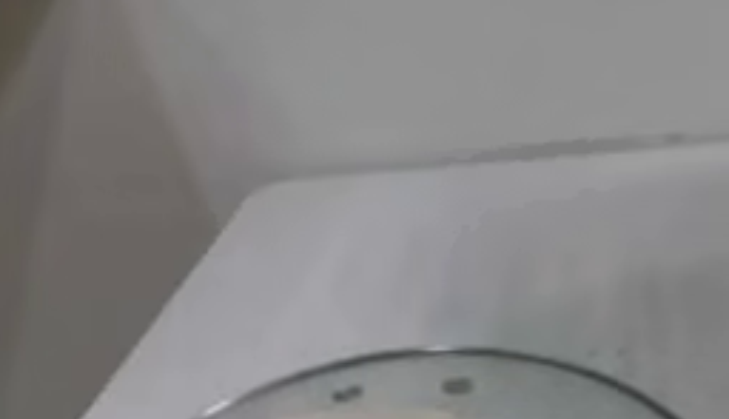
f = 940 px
the point at <431, 243> camera distance (inches) ... 23.6
measured depth of the point at <18, 112> (inches) ... 30.6
the point at <217, 29> observed depth (inches) ... 28.3
the point at <619, 21> z distance from camera (inches) ... 25.8
line length the point at <431, 243> to the point at <58, 314> (inches) ... 15.9
camera-to-point at <397, 397> distance (inches) ... 17.2
the point at <58, 314> camera distance (inches) ... 33.3
